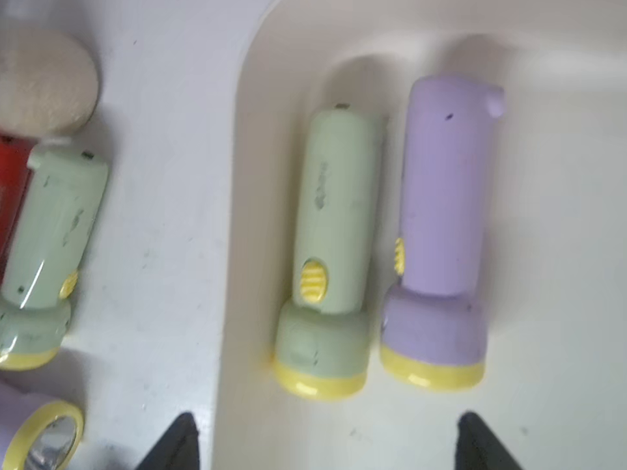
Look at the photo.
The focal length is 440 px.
For a viewer looking at a mirror reflection of this photo, which item sits on the left-hand side, the pale green flashlight at pixel column 324, row 247 or the lilac flashlight at pixel column 441, row 234?
The lilac flashlight
Tracing a straight line with your finger from the pale green flashlight at pixel column 324, row 247 toward the lilac flashlight at pixel column 441, row 234, do you move left or right?
Right
